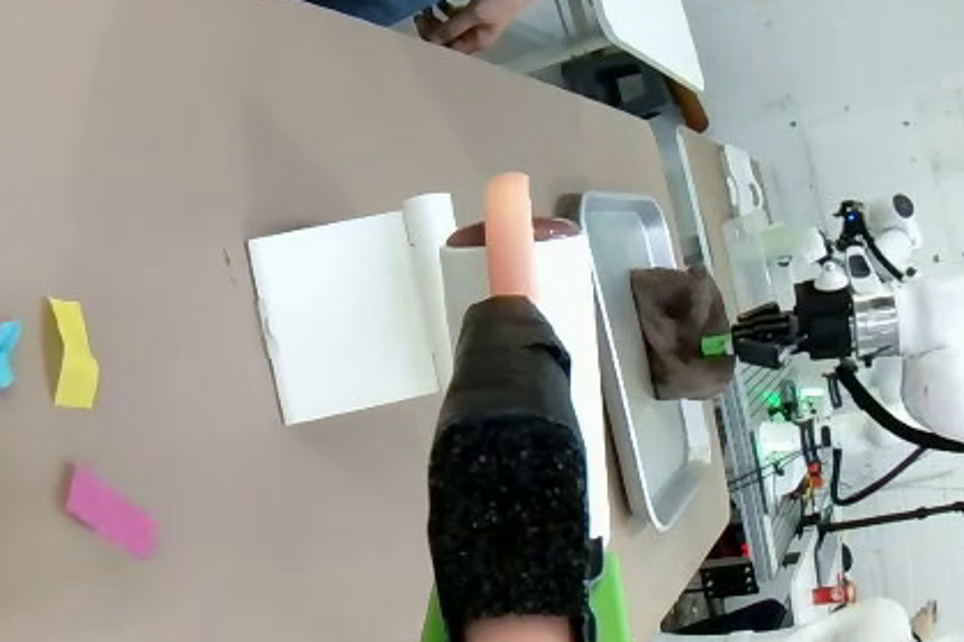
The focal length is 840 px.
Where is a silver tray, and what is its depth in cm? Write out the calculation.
Pixel: (670, 436)
Edges: (615, 194), (675, 522)
Span in pixels = √((675 − 615)² + (522 − 194)²) = 333 px
Physical span ≈ 36.6 cm
Distance = focal length × physical span ÷ span in pixels = 840 × 36.6 ÷ 333 = 92.3 cm
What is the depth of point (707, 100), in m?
3.597
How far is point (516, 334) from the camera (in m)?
0.121
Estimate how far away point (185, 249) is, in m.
0.403
